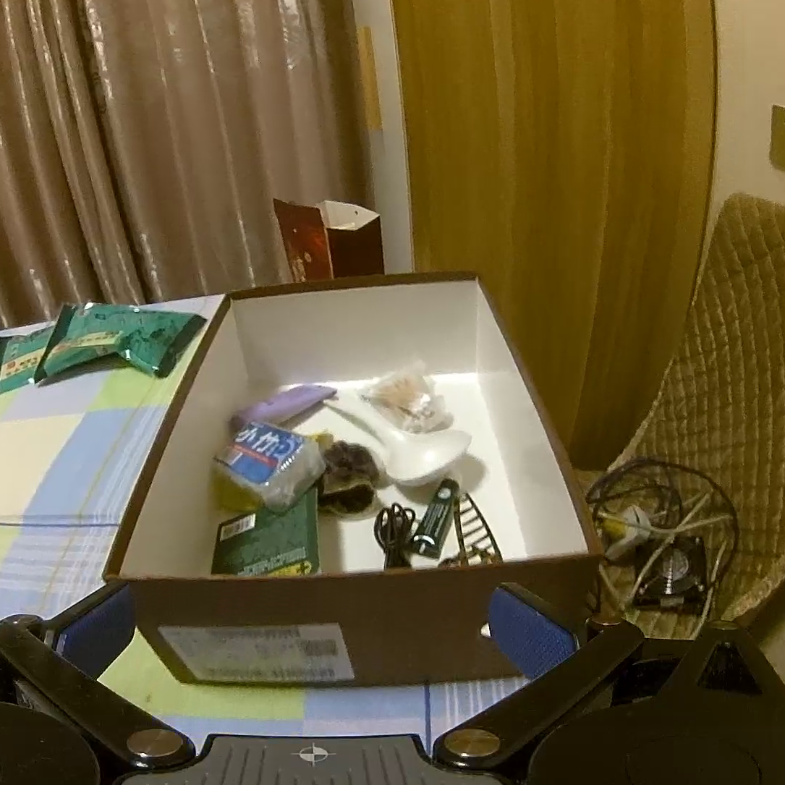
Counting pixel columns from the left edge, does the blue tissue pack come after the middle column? no
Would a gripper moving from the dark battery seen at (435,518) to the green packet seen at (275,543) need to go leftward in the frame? yes
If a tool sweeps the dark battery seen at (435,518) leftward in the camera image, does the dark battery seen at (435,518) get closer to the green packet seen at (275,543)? yes
